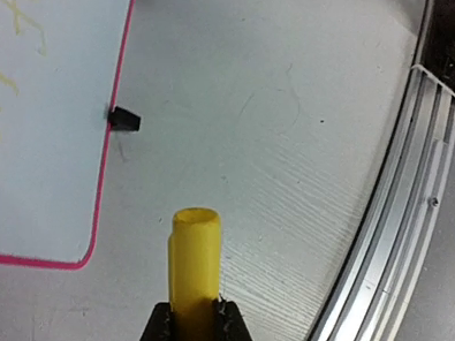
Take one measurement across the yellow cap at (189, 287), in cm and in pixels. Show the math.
Real span ~ 1.1 cm
Endpoints: (169, 287), (218, 287)
Apparent span = 218 - 169 = 49 px
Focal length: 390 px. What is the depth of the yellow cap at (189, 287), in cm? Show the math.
Distance from the camera = focal length * real span / apparent span = 390 * 1.1 / 49 = 8.8 cm
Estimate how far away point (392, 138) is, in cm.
42.9
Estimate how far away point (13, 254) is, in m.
0.204
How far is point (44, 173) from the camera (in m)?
0.241
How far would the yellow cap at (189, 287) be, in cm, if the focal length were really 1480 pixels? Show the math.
Distance from the camera = focal length * real span / apparent span = 1480 * 1.1 / 49 = 33.2 cm
